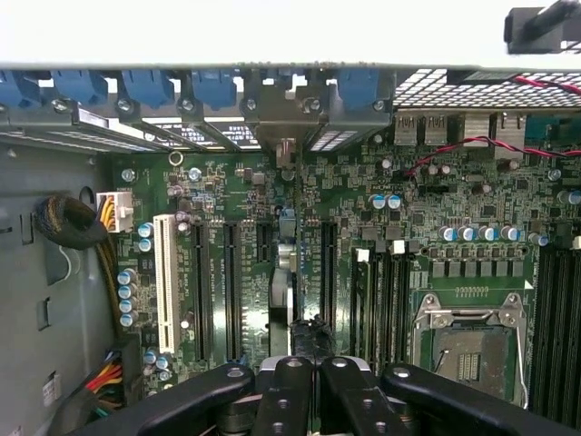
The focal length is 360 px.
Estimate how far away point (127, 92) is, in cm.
11.1
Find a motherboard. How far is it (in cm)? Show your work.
Location: (400, 263)
Opposite edges: (118, 251), (541, 266)
Span in pixels = √((541 - 118)² + (266 - 251)²) = 423 px
Real span ≈ 27.6 cm
Distance = focal length · real span / span in pixels = 360 · 27.6 / 423 = 23.5 cm
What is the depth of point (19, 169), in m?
0.154
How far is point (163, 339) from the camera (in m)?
0.220
